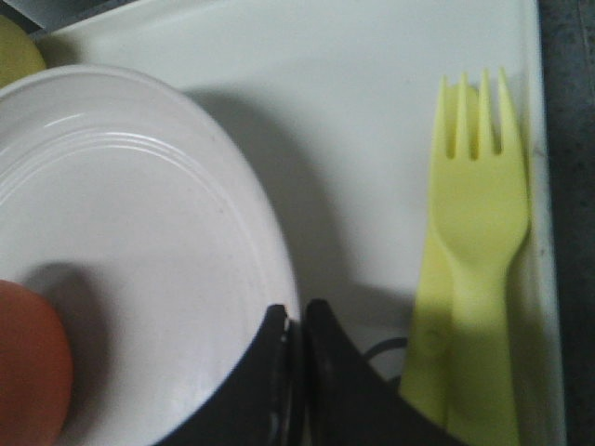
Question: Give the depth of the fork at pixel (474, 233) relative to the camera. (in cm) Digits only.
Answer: 12

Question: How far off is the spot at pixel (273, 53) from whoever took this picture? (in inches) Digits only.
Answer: 7

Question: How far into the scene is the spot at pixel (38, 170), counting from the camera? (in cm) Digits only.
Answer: 19

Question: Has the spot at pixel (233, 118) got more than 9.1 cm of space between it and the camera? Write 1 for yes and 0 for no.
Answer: 1

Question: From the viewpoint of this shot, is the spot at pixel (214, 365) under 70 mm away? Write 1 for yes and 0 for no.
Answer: 0

